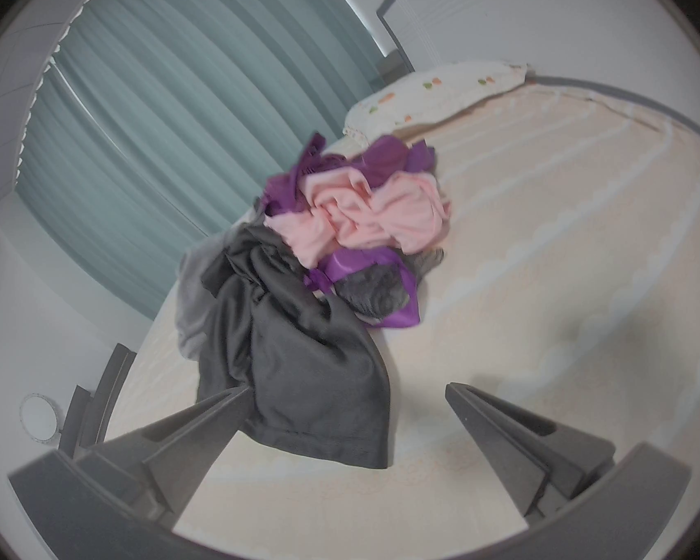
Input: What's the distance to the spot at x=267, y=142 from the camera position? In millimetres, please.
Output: It's 1132 millimetres away.
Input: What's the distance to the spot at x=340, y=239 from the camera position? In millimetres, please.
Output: It's 234 millimetres away.
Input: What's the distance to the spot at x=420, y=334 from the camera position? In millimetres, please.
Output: It's 145 millimetres away.
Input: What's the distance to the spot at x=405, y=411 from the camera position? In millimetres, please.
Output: It's 117 millimetres away.
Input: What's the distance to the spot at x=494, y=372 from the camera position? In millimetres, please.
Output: It's 103 millimetres away.
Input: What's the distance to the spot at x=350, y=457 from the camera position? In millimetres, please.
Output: It's 108 millimetres away.
